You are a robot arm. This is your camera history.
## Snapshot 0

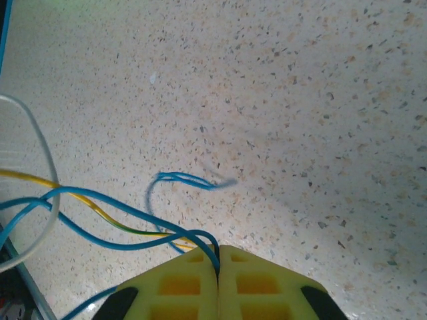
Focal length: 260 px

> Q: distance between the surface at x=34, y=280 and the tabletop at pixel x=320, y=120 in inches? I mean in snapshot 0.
15.3in
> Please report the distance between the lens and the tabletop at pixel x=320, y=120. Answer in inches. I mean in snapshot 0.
5.3in or so.
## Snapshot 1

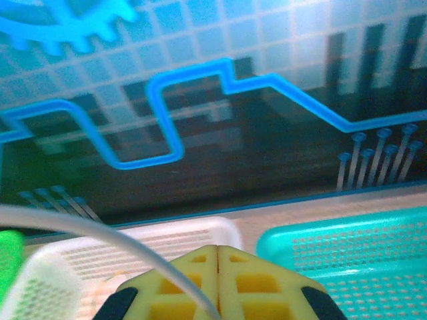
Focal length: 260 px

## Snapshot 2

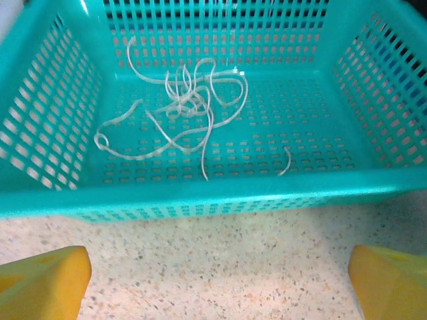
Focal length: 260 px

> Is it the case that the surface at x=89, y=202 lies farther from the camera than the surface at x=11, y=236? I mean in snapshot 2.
no
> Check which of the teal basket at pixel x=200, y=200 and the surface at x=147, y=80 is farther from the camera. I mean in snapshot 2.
the surface at x=147, y=80
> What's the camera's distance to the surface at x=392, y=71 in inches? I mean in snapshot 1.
Close to 13.0in.
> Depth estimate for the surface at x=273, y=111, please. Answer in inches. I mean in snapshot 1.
Around 14.7in.
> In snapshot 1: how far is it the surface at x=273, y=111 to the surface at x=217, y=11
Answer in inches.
That's roughly 6.0in.
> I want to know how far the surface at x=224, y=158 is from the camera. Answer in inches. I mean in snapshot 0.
It's about 6.6in away.
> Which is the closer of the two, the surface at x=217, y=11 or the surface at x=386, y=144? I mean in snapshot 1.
Closer: the surface at x=217, y=11
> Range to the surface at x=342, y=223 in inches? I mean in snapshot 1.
Somewhere near 13.4in.
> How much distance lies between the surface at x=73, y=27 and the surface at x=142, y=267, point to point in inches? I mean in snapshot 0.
I get 11.5in.
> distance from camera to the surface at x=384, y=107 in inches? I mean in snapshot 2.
Roughly 10.3in.
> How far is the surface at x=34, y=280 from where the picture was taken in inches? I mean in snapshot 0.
Its depth is about 13.1in.
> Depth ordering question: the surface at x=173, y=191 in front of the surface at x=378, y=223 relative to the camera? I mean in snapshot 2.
yes
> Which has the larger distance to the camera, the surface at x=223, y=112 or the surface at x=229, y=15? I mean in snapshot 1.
The surface at x=223, y=112 is farther.
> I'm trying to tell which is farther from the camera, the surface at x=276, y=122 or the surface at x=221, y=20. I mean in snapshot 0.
The surface at x=221, y=20.
